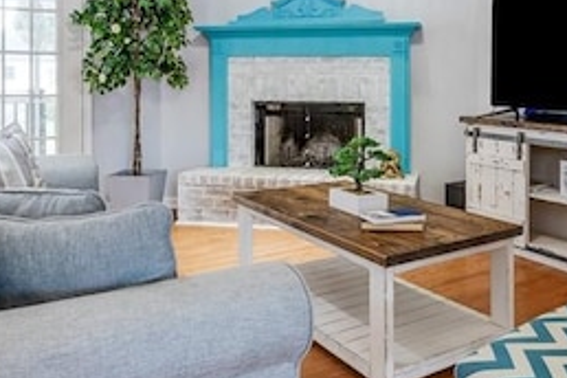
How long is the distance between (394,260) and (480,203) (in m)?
1.98

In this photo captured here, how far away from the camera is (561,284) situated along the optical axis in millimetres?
3201

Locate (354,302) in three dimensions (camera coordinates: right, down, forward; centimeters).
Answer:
(32, 47, 274)

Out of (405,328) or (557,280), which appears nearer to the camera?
(405,328)

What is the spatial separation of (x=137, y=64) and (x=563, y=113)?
2941 mm

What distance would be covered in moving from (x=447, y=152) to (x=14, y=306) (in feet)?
11.7

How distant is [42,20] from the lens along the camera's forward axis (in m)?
4.63

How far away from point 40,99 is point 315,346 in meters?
3.24

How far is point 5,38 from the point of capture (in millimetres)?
4527

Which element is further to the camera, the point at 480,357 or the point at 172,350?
the point at 480,357

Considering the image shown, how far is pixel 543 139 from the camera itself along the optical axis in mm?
3342

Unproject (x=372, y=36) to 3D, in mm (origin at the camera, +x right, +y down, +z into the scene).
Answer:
(671, -1155, 4359)

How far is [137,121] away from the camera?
4.61 metres

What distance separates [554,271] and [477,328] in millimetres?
1263

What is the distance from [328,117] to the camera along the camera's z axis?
469 cm

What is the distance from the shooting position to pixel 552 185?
3.71 meters

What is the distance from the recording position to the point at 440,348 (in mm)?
2294

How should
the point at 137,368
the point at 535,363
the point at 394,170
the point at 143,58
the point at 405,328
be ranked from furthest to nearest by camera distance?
the point at 143,58 → the point at 394,170 → the point at 405,328 → the point at 535,363 → the point at 137,368

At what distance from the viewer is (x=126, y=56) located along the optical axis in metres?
4.38

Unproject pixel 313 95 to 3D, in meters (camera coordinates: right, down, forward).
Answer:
(0.24, -0.74, 4.61)

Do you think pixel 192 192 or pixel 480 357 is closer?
pixel 480 357

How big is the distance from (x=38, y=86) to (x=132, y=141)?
0.85m

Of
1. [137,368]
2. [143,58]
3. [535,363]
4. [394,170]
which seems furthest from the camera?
[143,58]
